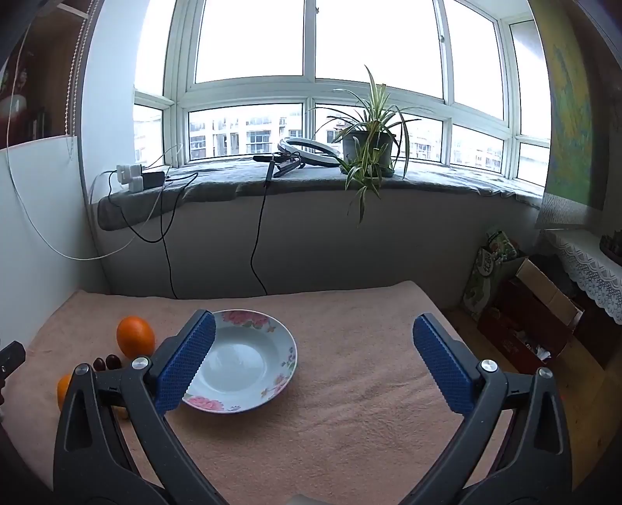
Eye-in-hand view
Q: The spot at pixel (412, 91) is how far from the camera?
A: 1146 millimetres.
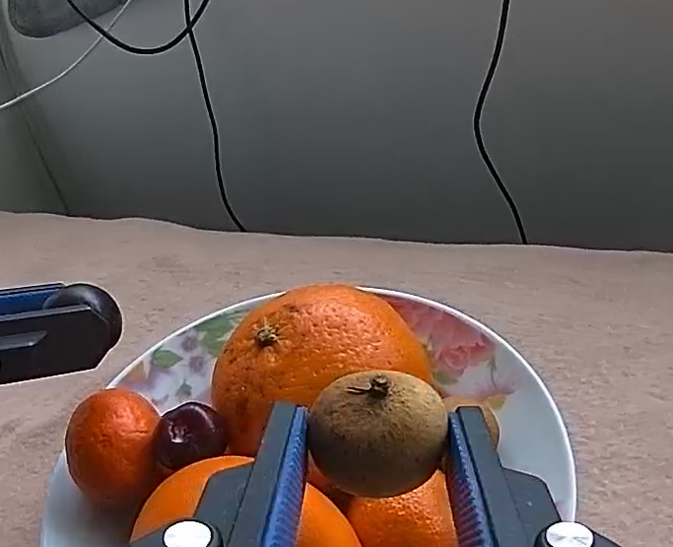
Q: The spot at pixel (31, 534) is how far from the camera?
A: 215 millimetres.
